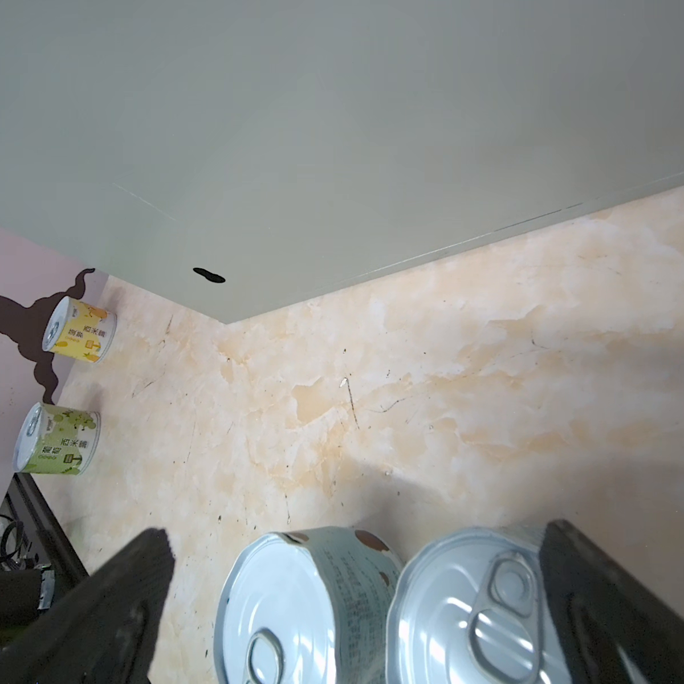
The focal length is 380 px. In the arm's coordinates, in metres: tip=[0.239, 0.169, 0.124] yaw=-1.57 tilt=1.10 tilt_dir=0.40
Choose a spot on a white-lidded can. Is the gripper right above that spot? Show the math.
White-lidded can: at (310, 585)
Where the gripper would land: (443, 544)
Error right in the image ≈ -0.061 m
Error up in the image ≈ -0.014 m
Image right, in the arm's axes = (cos(yaw), sin(yaw)) = (cos(-1.57), sin(-1.57)) = (0.001, -1.000)
Image up, in the arm's axes = (-sin(yaw), cos(yaw)) = (1.000, 0.001)
Move = error right × image right + error up × image up = -0.061 × (0.001, -1.000) + (-0.014) × (1.000, 0.001) = (-0.014, 0.061) m
Target = tip + move = (0.239, 0.169) + (-0.014, 0.061) = (0.225, 0.230) m
Distance to move = √((-0.014)² + 0.061²) = 0.063 m
Lined up (within 0.02 m)? 0.063 ≥ 0.02, so no
